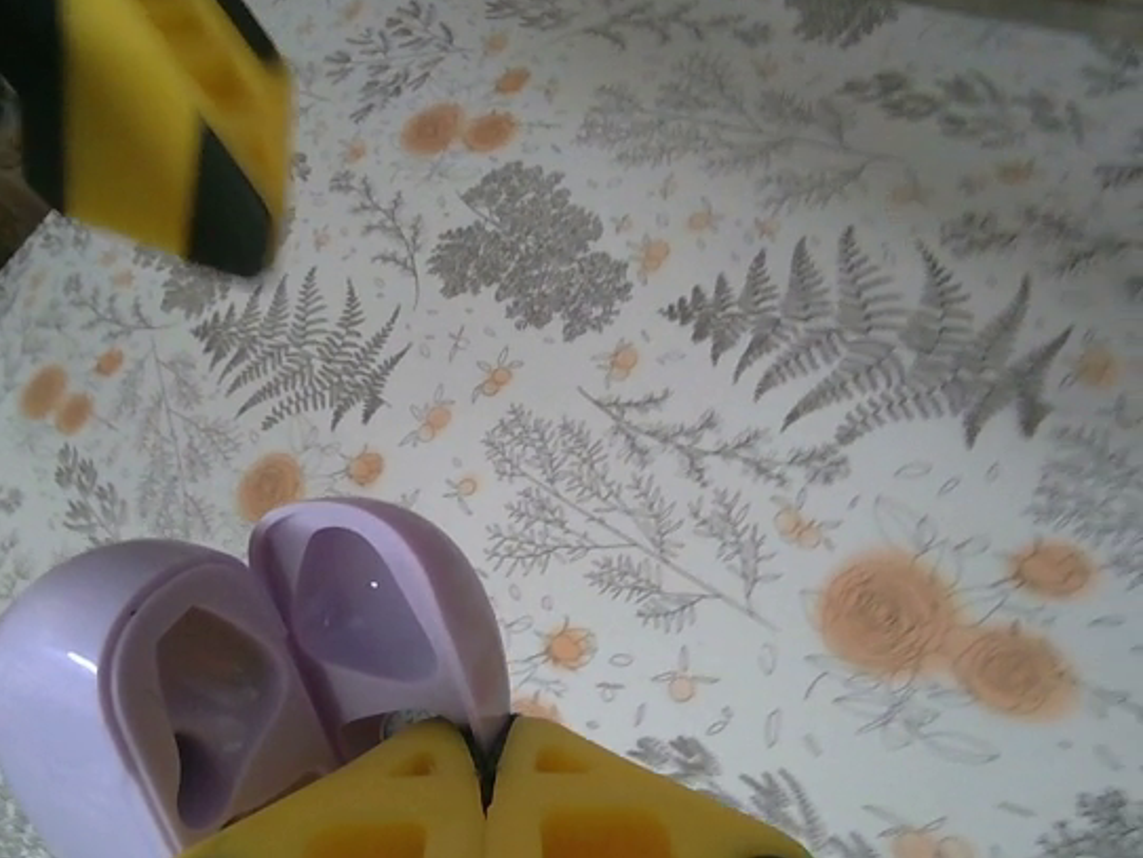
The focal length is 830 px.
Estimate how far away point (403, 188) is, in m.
0.486
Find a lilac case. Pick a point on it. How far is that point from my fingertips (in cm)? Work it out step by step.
Where the fingertips would meet: pixel (484, 766), depth: about 9.3 cm
Lilac case: pixel (169, 684), depth: about 8.9 cm
Ahead = object depth - fingertip depth = 8.9 - 9.3 = -0.4 cm
Right of the fingertips: about -3.4 cm
Down from the fingertips: about -1.0 cm
Straight-line distance = sqrt(ahead^2 + right^2 + down^2) = sqrt((-0.4)^2 + (-3.4)^2 + (-1.0)^2) = 3.6 cm
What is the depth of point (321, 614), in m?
0.100
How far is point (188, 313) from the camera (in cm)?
51.5
